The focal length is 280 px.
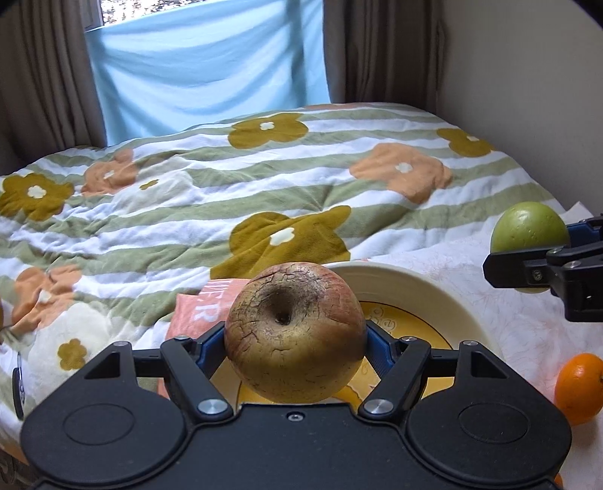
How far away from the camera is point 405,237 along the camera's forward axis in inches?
20.78

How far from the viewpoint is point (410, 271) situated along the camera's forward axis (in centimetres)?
19.5

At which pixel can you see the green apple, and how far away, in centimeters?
(528, 228), 10.3 centimeters

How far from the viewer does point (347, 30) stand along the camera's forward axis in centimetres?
92.6

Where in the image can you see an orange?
(578,388)

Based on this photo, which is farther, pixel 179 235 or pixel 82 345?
pixel 179 235

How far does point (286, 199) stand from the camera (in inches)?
24.74

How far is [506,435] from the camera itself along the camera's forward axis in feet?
0.13

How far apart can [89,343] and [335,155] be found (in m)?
0.75

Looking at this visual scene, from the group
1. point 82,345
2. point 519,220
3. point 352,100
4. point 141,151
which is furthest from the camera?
point 352,100

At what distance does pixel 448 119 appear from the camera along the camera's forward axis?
3.621 feet

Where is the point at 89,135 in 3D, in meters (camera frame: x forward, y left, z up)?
(0.976, 0.990, 0.607)

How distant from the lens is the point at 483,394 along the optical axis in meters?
0.06

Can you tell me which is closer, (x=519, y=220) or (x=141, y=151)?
(x=519, y=220)

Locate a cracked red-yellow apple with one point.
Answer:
[294,332]

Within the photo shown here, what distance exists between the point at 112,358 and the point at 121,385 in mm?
25

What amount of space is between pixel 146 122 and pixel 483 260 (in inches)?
56.57

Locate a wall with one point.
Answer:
(527, 75)

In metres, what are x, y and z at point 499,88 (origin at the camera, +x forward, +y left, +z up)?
(0.724, -0.806, 0.690)

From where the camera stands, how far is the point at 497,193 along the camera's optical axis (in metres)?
0.59

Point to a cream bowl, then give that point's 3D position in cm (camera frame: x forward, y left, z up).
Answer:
(425, 288), at (19.0, -9.5, -1.9)

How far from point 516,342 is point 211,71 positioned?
1.40 metres
